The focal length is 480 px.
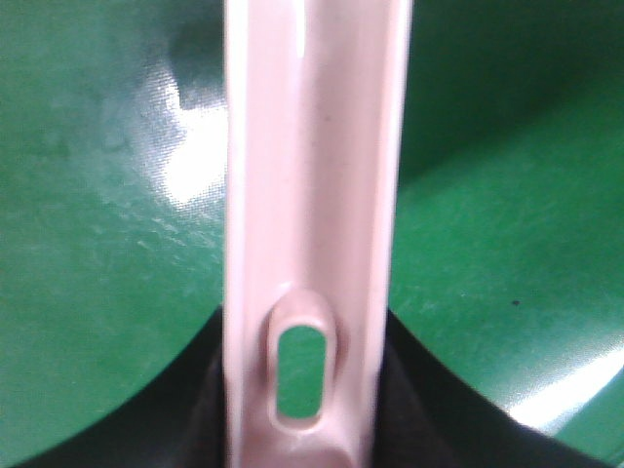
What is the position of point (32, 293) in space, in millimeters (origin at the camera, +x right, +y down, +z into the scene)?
(-114, 34, 206)

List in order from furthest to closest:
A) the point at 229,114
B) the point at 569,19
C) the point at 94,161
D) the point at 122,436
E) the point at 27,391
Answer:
the point at 27,391 > the point at 94,161 > the point at 569,19 > the point at 229,114 > the point at 122,436

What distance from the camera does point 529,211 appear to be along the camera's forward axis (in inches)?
6.85

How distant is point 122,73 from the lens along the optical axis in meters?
0.159

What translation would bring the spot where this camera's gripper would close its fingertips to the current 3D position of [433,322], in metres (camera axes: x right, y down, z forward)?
(0.055, 0.015, 0.081)

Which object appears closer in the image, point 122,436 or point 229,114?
point 122,436

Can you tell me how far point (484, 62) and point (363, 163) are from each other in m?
0.075

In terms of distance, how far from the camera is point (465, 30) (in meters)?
0.148

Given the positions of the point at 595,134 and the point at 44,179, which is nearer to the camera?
the point at 595,134

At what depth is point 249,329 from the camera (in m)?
0.102

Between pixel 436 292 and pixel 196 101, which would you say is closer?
pixel 196 101

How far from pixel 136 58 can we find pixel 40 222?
7.9 centimetres

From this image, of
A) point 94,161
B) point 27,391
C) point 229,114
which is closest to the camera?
point 229,114

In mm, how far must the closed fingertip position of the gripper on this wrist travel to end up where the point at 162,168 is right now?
87

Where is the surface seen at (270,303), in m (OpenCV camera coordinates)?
(-0.007, 0.020, 0.110)

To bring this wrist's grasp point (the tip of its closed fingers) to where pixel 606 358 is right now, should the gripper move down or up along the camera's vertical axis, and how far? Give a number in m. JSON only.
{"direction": "down", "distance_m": 0.030}

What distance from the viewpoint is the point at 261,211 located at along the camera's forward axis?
4.17 inches

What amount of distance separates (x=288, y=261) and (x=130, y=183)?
9.2 cm

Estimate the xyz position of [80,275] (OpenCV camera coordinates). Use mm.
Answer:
(-91, 25, 200)

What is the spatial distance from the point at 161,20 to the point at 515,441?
0.145 m

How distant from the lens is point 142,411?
0.235 feet

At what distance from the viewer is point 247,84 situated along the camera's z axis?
91mm

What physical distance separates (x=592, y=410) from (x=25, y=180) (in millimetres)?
257

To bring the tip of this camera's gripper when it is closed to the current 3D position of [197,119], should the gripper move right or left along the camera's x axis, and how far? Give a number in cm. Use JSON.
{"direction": "left", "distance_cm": 3.5}

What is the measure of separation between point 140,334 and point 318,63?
0.504 feet

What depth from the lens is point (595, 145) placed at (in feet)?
0.529

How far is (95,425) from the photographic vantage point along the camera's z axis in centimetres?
7.0
